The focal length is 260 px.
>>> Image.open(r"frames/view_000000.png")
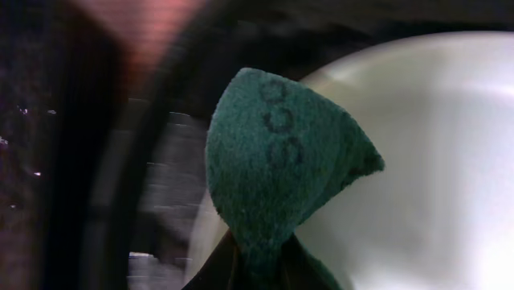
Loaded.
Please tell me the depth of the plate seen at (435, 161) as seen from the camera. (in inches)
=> 4.2 inches
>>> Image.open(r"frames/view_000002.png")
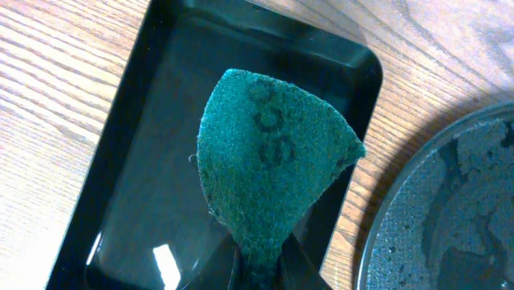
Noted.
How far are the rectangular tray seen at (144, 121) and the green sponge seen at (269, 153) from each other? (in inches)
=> 7.2 inches
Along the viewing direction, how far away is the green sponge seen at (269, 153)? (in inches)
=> 3.0 inches
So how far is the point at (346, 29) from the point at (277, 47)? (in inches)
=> 2.8 inches
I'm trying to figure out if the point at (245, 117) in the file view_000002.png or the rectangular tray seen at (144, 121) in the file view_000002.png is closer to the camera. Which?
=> The point at (245, 117) in the file view_000002.png
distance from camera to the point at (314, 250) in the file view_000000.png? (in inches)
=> 4.4 inches
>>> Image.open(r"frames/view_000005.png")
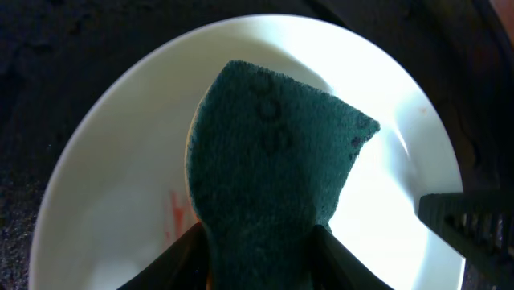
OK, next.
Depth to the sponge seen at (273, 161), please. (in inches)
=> 3.3 inches
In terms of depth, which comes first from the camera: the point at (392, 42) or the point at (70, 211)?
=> The point at (70, 211)
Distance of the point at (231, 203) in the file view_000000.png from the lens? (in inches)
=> 2.9 inches
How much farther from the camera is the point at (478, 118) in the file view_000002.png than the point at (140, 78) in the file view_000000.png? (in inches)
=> 4.1 inches
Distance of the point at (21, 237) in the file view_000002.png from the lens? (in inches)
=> 8.6 inches
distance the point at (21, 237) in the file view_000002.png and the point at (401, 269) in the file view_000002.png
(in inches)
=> 13.3 inches
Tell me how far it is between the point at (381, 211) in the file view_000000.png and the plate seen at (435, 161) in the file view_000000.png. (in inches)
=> 1.2 inches
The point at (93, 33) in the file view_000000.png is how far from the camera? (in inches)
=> 6.1 inches
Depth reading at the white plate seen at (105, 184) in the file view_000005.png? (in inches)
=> 4.0 inches
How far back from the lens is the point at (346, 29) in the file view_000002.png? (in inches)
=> 9.7 inches
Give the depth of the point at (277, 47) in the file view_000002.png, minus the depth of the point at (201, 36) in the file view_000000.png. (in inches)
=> 3.9 inches
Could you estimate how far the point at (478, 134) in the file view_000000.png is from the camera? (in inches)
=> 4.1 inches
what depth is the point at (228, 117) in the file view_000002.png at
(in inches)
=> 3.1 inches
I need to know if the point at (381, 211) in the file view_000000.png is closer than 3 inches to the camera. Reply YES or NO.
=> NO
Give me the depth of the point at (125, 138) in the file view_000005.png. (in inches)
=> 4.0 inches
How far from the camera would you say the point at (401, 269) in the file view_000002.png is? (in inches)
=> 9.5 inches
